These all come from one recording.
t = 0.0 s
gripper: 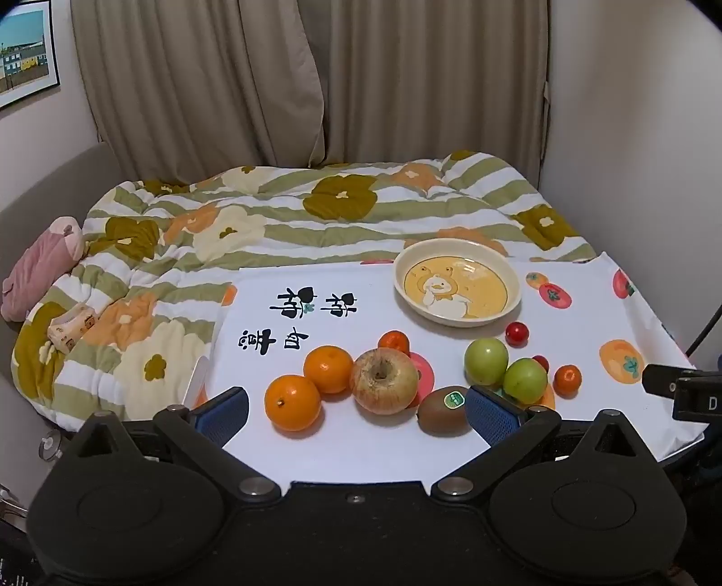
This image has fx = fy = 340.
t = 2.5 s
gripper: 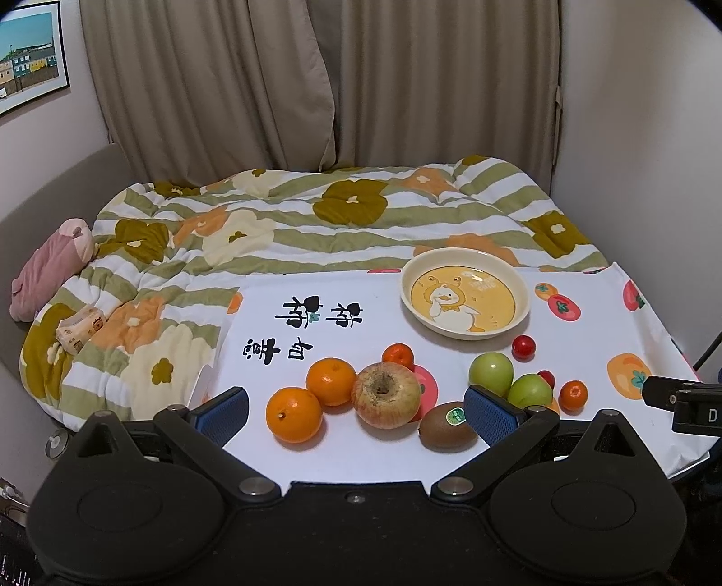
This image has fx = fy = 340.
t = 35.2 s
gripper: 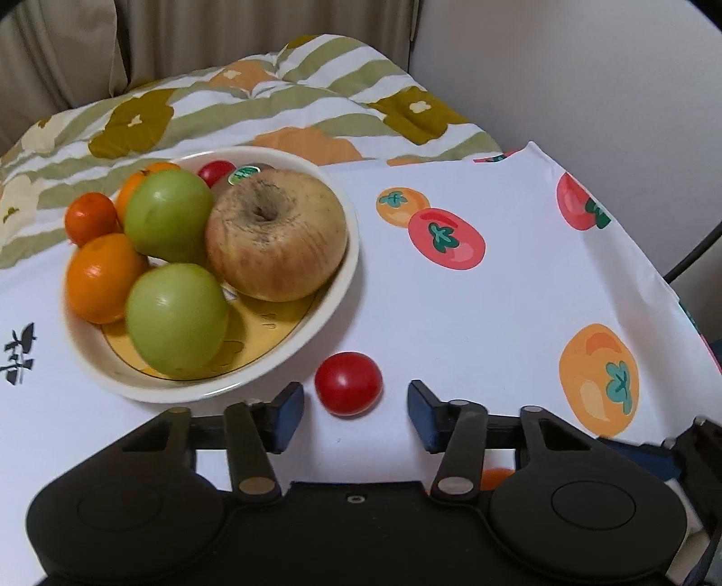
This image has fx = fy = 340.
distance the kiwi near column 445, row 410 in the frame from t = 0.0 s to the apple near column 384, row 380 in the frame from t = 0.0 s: 70 mm
